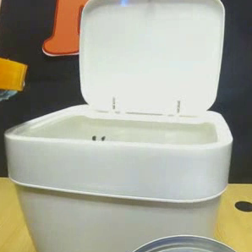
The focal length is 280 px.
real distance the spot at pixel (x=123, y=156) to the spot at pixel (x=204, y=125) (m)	0.172
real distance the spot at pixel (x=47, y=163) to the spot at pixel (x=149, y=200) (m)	0.086
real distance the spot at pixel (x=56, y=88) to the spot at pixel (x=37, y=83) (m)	0.054
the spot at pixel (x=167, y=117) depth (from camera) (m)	0.355
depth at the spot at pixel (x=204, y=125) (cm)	32.5
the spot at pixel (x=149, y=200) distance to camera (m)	0.189
